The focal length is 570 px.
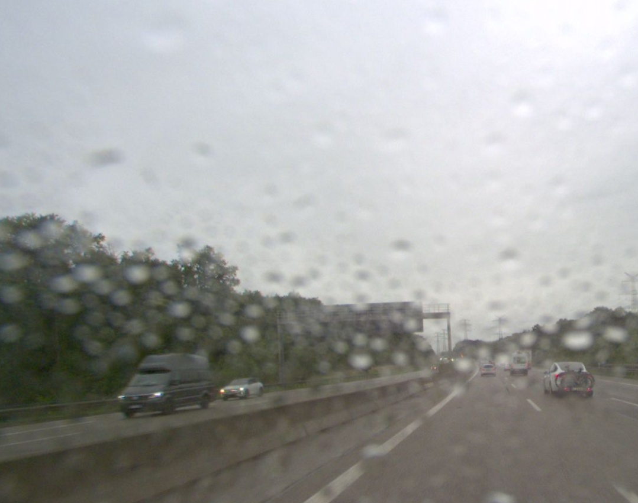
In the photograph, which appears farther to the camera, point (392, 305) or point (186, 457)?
point (392, 305)

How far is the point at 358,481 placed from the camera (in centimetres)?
746

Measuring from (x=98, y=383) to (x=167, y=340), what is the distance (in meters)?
10.3

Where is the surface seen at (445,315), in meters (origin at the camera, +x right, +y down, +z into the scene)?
(14.06, 6.68, 63.05)

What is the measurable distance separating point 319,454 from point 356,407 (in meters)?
7.77

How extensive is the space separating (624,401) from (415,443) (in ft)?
42.1

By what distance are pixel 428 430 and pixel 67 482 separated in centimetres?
861

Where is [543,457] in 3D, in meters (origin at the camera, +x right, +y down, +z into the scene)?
(3.50, 3.17, 8.24)

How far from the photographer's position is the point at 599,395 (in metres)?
20.6

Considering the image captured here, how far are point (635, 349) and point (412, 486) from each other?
73.4 metres

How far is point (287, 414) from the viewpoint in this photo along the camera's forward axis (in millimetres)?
12504

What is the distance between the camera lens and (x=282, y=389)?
206ft

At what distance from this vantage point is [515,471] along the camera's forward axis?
715 centimetres

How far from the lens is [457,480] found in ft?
22.8

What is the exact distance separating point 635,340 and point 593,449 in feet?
232

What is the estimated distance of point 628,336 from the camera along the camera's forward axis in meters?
69.8

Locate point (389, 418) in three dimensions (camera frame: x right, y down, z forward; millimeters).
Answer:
(2078, 4878, 16869)

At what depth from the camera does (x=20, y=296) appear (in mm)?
87465

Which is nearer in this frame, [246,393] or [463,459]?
[463,459]

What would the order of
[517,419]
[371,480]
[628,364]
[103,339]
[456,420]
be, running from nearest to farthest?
[371,480]
[517,419]
[456,420]
[628,364]
[103,339]

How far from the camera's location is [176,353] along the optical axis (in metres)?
85.0

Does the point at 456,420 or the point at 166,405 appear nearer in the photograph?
the point at 456,420

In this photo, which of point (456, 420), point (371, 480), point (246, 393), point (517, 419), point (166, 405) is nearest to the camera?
point (371, 480)
